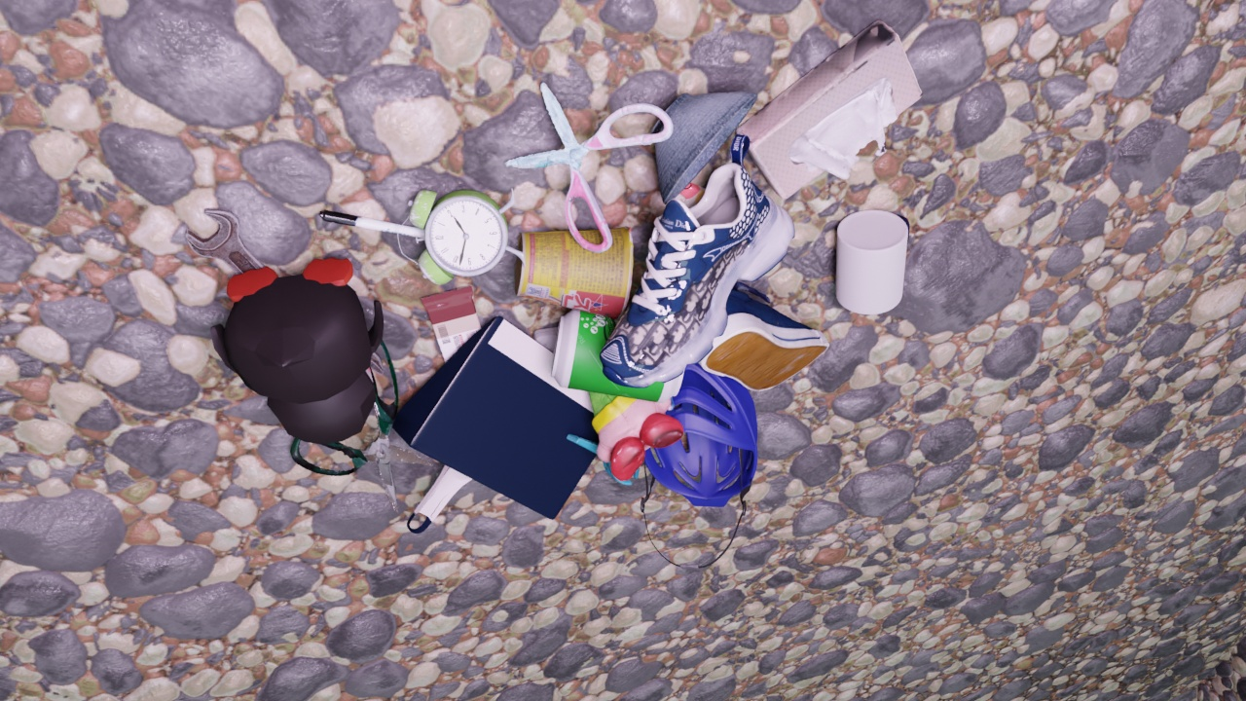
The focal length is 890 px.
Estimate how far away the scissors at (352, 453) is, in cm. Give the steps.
Edge pixels: (387, 346), (385, 490)
True size across the view ≈ 15.9 cm
Size in the image = √((387 - 385)² + (490 - 346)²) = 144 px
Distance = focal length · true size / size in the image = 890 · 15.9 / 144 = 98.3 cm
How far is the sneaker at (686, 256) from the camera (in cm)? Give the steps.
Edge pixels: (756, 187), (608, 377)
True size across the view ≈ 24.0 cm
Size in the image = √((756 - 608)² + (377 - 187)²) = 241 px
Distance = focal length · true size / size in the image = 890 · 24.0 / 241 = 88.6 cm
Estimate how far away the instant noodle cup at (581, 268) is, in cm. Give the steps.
Edge pixels: (519, 272), (633, 272)
True size across the view ≈ 11.9 cm
Size in the image = 633 - 519 = 114 px
Distance = focal length · true size / size in the image = 890 · 11.9 / 114 = 92.9 cm
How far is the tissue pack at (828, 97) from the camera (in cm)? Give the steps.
Edge pixels: (757, 166), (906, 54)
True size across the view ≈ 19.1 cm
Size in the image = √((906 - 757)² + (166 - 54)²) = 186 px
Distance = focal length · true size / size in the image = 890 · 19.1 / 186 = 91.4 cm
